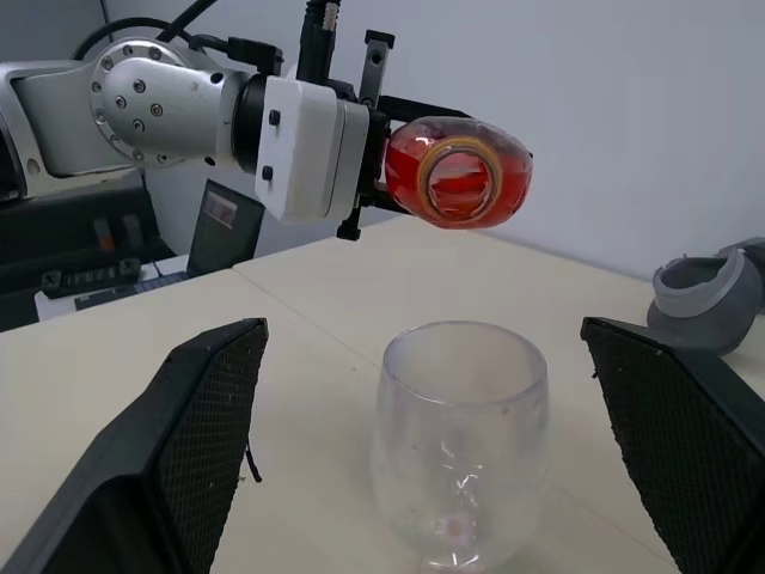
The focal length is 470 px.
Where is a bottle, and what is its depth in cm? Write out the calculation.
Location: (458, 172)
Opposite edges: (385, 172), (531, 172)
Span in the image = 531 − 385 = 146 px
True span ≈ 5.6 cm
Distance = focal length × true span / span in the image = 470 × 5.6 / 146 = 18.0 cm
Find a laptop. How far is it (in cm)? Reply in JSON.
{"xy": [230, 218], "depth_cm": 99.7}
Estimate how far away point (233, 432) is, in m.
0.08
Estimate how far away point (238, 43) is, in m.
0.22
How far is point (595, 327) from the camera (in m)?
0.10
